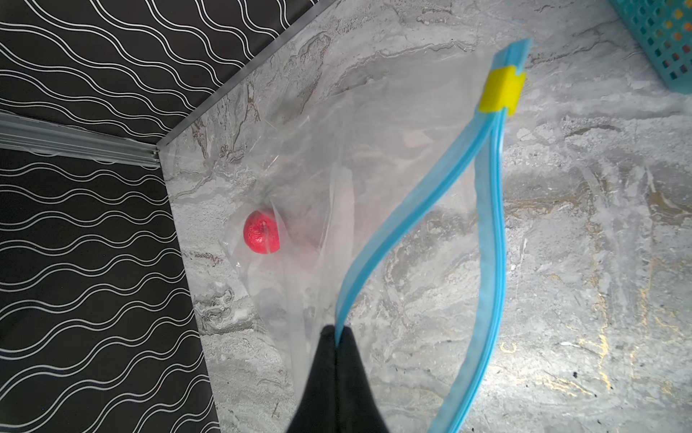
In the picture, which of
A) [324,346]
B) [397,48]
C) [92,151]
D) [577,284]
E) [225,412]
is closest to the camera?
[324,346]

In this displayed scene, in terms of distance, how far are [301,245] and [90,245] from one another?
1.224 feet

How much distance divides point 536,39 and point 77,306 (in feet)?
2.268

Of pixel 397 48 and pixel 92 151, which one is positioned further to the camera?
pixel 92 151

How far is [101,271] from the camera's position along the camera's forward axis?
41.1cm

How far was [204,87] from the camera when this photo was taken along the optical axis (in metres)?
0.455

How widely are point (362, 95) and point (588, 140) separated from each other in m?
0.241

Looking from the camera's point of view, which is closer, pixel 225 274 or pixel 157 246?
pixel 225 274

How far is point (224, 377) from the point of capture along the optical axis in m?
0.413

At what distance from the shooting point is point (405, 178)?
0.298 m

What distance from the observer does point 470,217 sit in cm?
26.9

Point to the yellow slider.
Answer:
(502,91)

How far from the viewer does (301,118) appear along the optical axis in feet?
1.186

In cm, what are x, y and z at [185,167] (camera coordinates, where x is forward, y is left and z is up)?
(46.5, 29.7, 6.3)

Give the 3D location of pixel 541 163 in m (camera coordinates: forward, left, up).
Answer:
(0.244, -0.204, 0.037)

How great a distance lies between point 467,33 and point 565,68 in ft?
0.335

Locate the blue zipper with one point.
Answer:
(404, 221)

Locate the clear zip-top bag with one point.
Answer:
(356, 131)

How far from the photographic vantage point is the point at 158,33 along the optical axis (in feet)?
1.136

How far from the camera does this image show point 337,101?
0.339 meters
